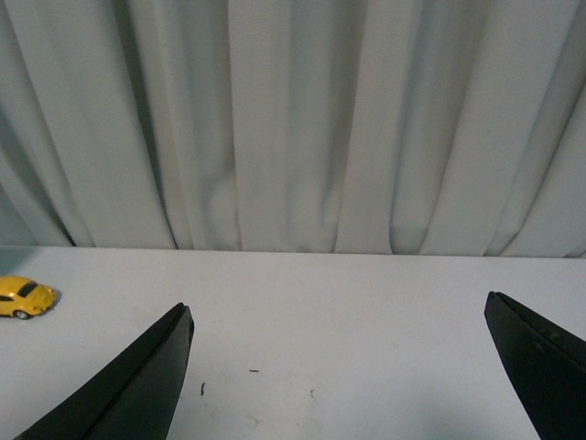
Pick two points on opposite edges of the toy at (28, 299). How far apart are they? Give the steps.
True span ~ 4.8 cm
Edge pixels: (28, 279), (28, 318)
Apparent span = 318 - 279 = 39 px
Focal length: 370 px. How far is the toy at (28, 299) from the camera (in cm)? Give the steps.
Distance from the camera = focal length * true span / apparent span = 370 * 4.8 / 39 = 45.5 cm
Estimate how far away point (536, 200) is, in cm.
48.9
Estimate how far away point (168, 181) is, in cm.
51.4
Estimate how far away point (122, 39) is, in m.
0.417
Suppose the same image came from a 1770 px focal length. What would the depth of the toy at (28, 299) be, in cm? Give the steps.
Distance from the camera = focal length * true span / apparent span = 1770 * 4.8 / 39 = 217.8 cm
